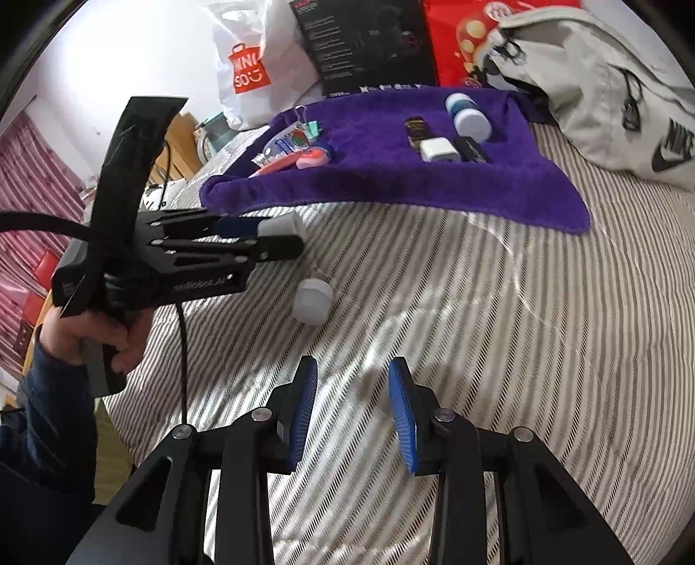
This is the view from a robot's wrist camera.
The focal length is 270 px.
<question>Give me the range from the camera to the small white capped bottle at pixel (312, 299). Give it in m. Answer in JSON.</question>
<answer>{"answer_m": 0.160}</answer>
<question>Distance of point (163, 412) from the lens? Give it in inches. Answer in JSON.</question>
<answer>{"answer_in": 6.6}</answer>
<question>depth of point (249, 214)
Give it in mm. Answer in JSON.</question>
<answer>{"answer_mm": 272}</answer>
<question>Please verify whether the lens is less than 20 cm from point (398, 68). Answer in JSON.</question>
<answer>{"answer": false}</answer>
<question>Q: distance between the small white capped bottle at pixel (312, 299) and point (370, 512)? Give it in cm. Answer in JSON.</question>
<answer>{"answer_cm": 12.7}</answer>
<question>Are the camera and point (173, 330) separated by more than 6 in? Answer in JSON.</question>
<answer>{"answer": true}</answer>
